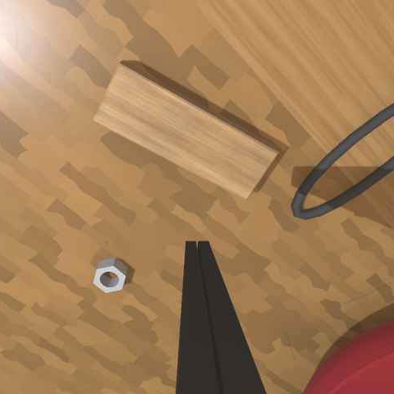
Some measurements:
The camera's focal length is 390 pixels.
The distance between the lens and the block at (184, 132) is 8.2 inches.
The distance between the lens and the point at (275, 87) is 8.7 inches.
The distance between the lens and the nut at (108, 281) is 10.2 inches.
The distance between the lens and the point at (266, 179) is 9.6 inches.
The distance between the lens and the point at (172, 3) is 7.9 inches.
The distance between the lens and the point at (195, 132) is 8.3 inches.
